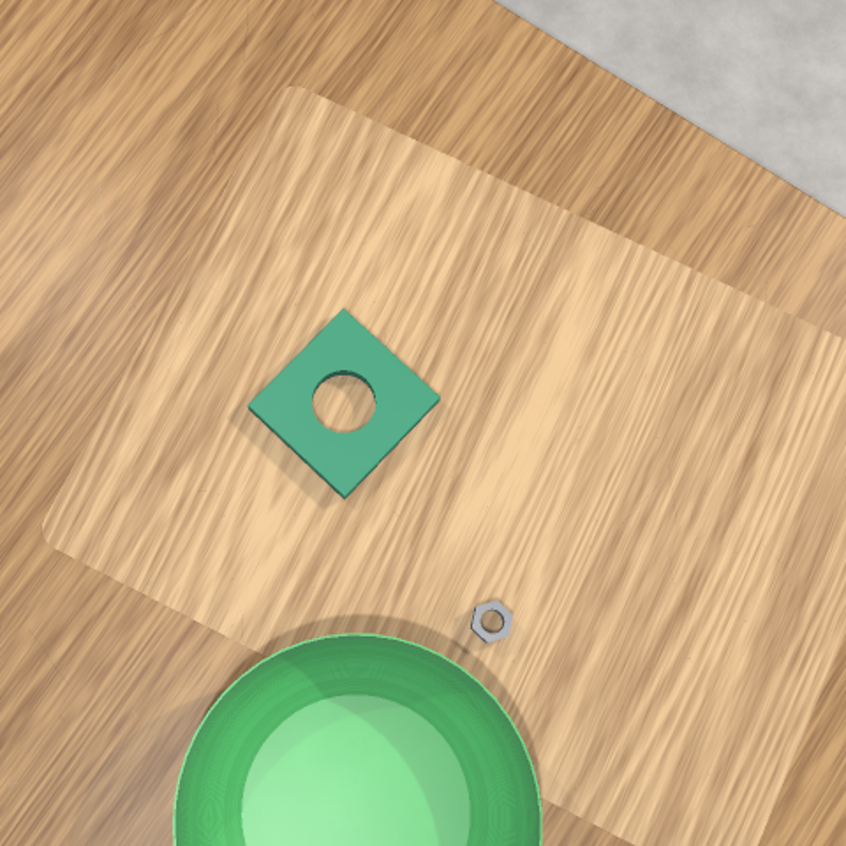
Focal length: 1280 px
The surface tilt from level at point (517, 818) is 55°.
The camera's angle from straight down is 12°.
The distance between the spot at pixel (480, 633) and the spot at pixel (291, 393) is 159 millimetres.
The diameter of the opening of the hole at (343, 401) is 34 millimetres.
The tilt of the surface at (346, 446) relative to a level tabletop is 0°.
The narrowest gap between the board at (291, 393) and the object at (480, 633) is 88 millimetres.
